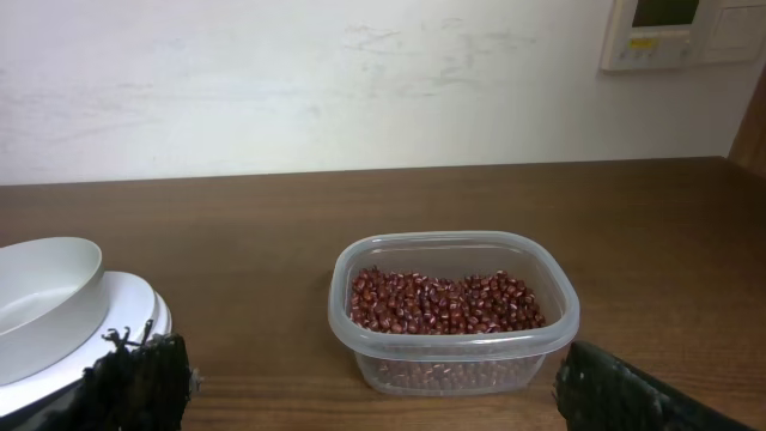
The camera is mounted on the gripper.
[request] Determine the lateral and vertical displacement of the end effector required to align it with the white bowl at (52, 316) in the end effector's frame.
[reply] Left: 213 millimeters, then down: 93 millimeters
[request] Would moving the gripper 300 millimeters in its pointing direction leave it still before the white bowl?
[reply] No
